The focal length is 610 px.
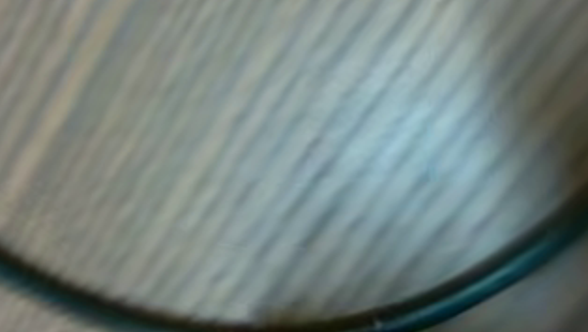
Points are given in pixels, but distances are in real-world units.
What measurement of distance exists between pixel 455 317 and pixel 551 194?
0.023 meters

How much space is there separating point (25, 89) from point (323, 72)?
0.203ft

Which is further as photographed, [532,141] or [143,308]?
[143,308]

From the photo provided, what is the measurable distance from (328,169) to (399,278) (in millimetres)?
20

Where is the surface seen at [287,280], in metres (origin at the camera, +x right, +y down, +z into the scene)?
(-0.001, 0.019, 0.100)

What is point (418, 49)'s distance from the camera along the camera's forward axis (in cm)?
9.1

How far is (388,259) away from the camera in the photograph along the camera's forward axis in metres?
0.094

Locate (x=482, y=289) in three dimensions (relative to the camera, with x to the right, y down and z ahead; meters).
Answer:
(0.028, 0.018, 0.089)

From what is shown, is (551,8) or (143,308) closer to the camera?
(551,8)

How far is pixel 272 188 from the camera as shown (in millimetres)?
101

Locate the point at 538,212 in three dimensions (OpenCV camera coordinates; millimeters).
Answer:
(35, 7, 86)

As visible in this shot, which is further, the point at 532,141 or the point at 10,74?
the point at 10,74

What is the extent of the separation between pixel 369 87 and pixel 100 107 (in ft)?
0.169

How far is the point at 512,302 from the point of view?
0.287 ft

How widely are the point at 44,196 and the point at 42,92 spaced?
0.020m

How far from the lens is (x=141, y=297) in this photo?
111mm

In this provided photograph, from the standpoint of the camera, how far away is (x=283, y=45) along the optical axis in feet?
0.325

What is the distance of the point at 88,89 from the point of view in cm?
11.4

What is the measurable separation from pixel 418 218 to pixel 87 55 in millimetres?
68

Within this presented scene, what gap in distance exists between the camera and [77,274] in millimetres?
117

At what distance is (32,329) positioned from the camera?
12.1cm
